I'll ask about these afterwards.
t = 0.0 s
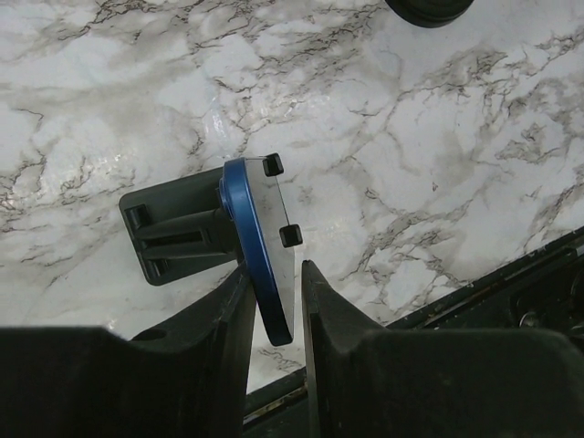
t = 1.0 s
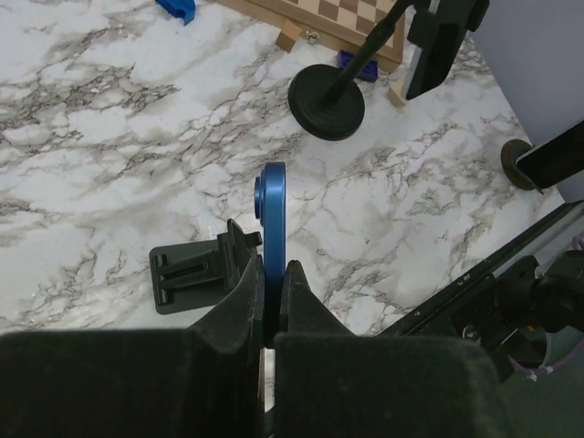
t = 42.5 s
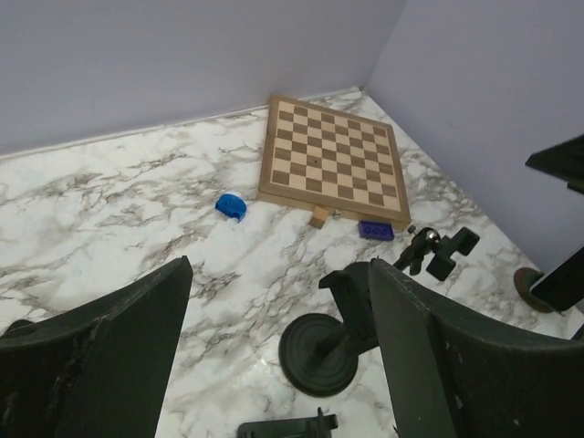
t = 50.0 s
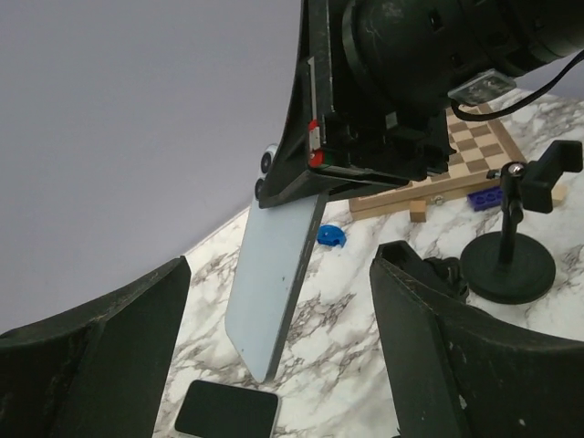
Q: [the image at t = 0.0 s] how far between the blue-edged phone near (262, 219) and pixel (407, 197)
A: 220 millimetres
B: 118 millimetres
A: A: 220 millimetres
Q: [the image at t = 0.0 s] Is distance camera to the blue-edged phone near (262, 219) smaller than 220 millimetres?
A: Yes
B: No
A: A: Yes
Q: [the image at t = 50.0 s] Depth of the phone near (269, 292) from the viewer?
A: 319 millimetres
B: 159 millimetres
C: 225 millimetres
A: C: 225 millimetres
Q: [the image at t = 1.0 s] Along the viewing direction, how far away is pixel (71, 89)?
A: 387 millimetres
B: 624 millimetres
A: A: 387 millimetres
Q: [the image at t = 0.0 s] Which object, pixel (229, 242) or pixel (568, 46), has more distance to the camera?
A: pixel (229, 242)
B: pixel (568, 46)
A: B: pixel (568, 46)
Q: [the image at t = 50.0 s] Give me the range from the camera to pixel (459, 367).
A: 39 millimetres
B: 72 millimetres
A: B: 72 millimetres
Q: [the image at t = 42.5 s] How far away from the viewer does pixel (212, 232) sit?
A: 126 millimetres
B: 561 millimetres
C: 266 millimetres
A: B: 561 millimetres
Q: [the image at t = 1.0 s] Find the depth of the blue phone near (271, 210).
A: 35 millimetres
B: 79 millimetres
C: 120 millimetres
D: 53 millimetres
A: C: 120 millimetres
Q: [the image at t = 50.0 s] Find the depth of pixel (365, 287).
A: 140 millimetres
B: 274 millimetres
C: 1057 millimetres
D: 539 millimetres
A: D: 539 millimetres
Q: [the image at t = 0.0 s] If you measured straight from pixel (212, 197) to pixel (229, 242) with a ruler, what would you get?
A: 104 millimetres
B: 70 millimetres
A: B: 70 millimetres
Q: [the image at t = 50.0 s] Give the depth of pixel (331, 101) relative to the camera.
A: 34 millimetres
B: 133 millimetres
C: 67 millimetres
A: B: 133 millimetres
